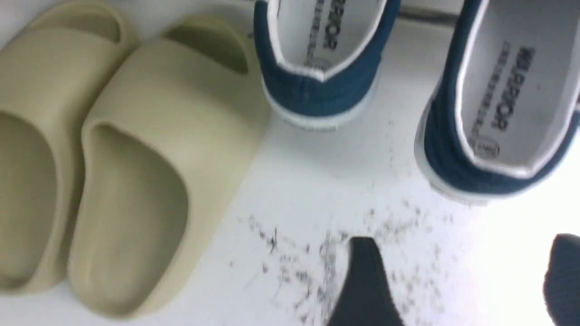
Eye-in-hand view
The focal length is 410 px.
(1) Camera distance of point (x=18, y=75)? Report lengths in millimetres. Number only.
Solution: 284
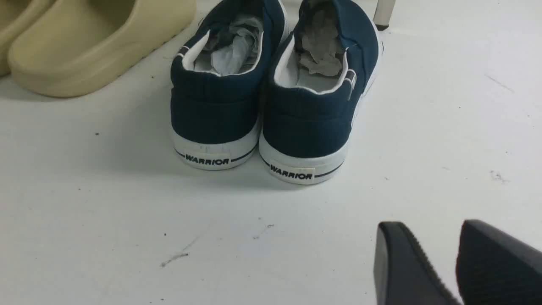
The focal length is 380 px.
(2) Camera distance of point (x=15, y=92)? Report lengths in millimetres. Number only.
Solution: 352
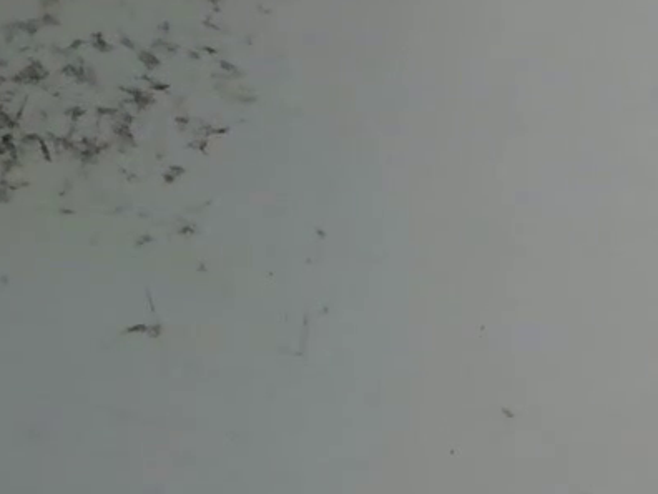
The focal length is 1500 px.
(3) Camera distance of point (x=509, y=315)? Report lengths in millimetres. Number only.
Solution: 330
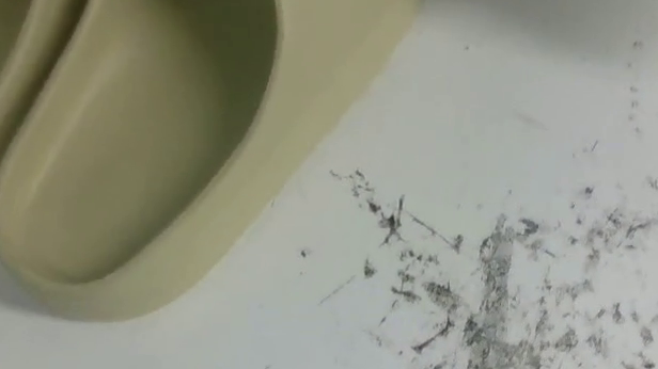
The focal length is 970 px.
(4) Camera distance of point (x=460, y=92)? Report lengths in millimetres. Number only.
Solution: 428
